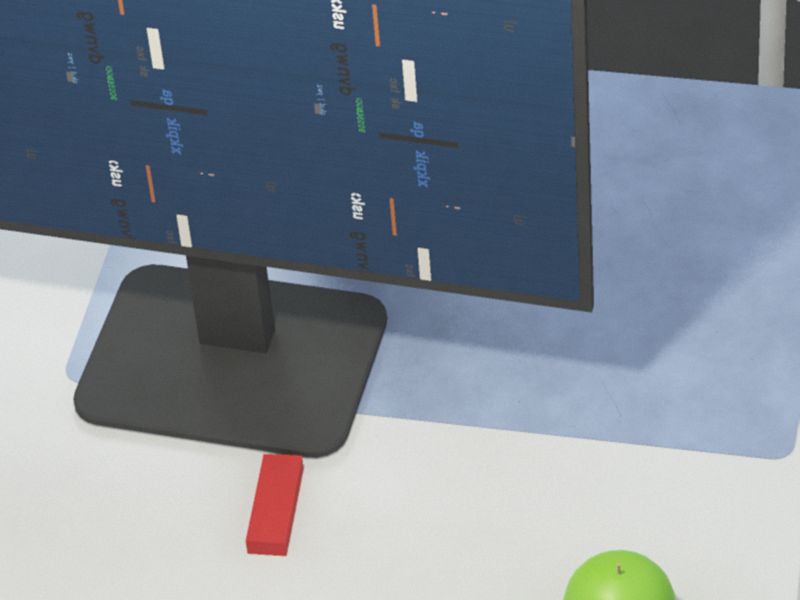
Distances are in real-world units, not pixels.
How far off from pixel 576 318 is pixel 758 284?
148mm

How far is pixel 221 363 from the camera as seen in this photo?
2.459 metres

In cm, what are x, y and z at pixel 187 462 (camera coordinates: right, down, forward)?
(-16.2, 12.4, 240.6)

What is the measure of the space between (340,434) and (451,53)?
1.207 feet

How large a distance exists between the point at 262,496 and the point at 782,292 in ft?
1.483

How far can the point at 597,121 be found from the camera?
8.649 ft

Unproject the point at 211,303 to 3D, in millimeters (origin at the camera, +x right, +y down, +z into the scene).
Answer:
(-146, 3, 2436)

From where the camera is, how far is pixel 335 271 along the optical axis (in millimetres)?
2359

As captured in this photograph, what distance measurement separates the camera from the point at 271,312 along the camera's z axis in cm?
246.1

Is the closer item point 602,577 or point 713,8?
point 602,577

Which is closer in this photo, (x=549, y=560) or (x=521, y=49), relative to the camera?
(x=521, y=49)

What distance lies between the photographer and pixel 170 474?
2398 mm

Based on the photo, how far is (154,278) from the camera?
2528mm

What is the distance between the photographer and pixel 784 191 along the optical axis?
2.566m

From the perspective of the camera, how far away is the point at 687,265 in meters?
2.515

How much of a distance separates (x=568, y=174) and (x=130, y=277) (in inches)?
18.10

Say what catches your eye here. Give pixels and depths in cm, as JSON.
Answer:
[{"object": "block", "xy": [274, 505], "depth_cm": 235.0}]
